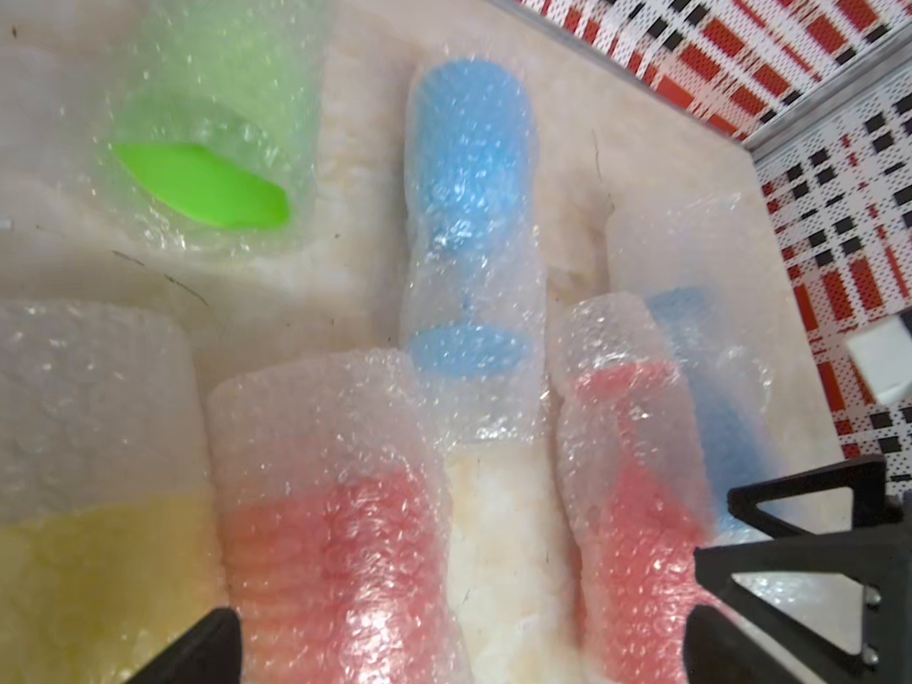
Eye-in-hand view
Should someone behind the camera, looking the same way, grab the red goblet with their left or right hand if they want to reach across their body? left
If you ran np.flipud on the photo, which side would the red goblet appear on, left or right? right
